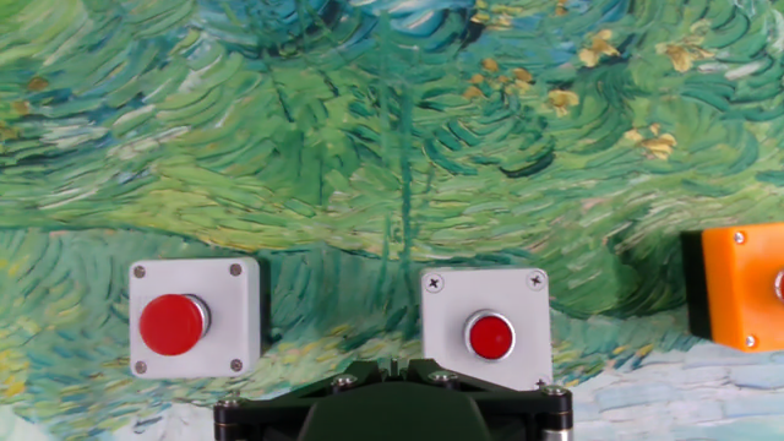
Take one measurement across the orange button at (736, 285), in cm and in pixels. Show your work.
Physical span ≈ 7.6 cm
Edges: (732, 227), (742, 350)
Span in the image = √((742 − 732)² + (350 − 227)²) = 123 px
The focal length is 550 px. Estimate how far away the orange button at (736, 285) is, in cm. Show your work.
Distance from the camera = focal length × physical span / span in the image = 550 × 7.6 / 123 = 34.0 cm
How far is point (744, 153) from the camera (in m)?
0.410
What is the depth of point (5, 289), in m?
0.406
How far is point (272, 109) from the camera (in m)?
0.410
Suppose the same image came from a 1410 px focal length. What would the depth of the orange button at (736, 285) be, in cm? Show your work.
Distance from the camera = focal length × physical span / span in the image = 1410 × 7.6 / 123 = 87.1 cm
